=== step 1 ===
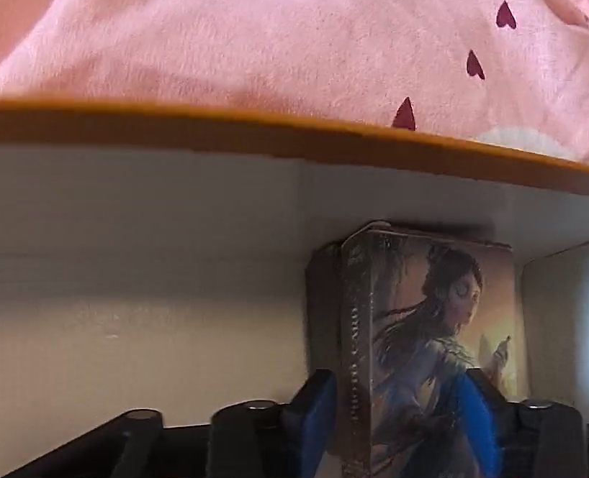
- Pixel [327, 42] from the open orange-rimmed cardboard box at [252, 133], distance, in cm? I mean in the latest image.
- Approximately 10.8 centimetres.
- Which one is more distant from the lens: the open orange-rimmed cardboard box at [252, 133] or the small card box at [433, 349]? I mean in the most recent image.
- The small card box.
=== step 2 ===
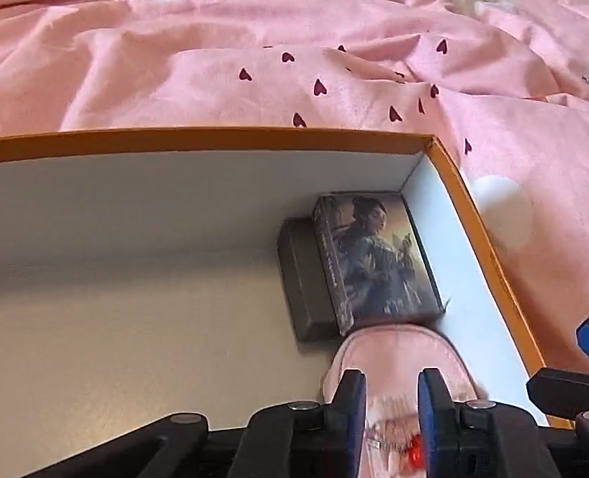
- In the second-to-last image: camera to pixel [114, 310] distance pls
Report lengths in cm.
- Approximately 18.6 centimetres.
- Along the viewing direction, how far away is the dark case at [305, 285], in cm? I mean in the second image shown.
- Approximately 32.3 centimetres.
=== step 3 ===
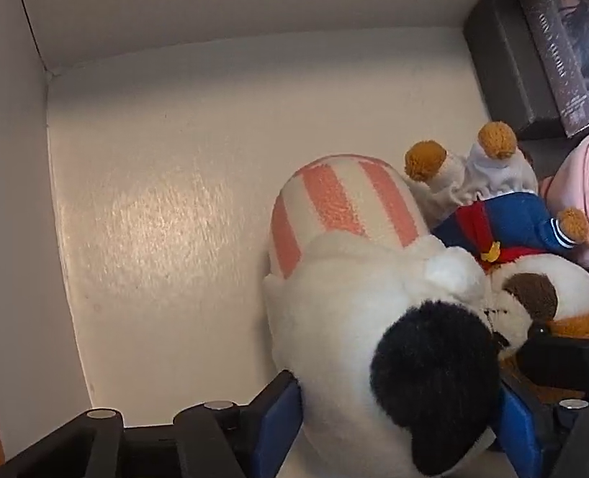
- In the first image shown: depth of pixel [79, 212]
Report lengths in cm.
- Approximately 13.4 centimetres.
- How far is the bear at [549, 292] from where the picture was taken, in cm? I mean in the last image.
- Approximately 17.6 centimetres.
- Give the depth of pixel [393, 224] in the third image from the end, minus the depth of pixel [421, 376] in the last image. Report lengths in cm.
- 4.1 centimetres.
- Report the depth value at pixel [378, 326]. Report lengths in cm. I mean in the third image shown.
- Approximately 12.5 centimetres.
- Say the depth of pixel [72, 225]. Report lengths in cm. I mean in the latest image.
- Approximately 20.3 centimetres.
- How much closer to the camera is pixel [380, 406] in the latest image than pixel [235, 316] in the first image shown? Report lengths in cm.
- 8.2 centimetres.
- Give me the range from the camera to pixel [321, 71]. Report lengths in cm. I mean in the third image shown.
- Approximately 24.7 centimetres.
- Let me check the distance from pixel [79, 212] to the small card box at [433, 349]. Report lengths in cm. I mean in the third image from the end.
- Approximately 10.7 centimetres.
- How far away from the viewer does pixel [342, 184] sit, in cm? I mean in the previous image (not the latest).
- Approximately 33.0 centimetres.
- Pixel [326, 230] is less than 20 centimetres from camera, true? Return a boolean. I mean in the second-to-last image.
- False
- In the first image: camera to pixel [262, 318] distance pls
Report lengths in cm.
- Approximately 20.3 centimetres.
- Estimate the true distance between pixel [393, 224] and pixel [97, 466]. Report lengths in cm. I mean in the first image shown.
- Approximately 10.6 centimetres.
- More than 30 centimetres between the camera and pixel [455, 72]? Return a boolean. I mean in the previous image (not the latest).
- True
